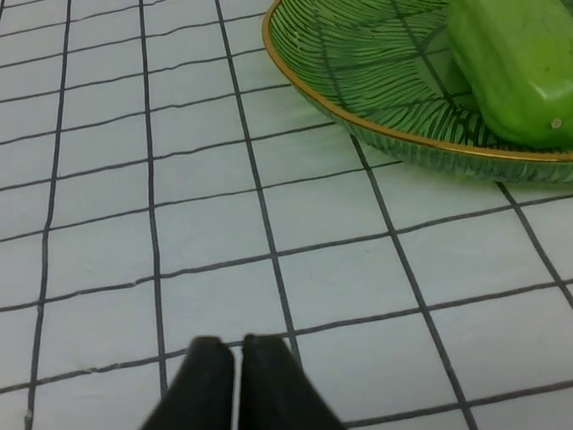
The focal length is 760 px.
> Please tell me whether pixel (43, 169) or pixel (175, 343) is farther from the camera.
Farther: pixel (43, 169)
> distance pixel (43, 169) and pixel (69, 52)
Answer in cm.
Around 11 cm, point to point.
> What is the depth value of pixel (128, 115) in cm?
Maybe 38 cm.
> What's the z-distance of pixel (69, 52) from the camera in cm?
Close to 44 cm.
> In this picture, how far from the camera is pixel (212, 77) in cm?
Approximately 40 cm.
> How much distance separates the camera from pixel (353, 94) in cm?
Approximately 37 cm.
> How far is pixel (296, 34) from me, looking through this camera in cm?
About 38 cm.
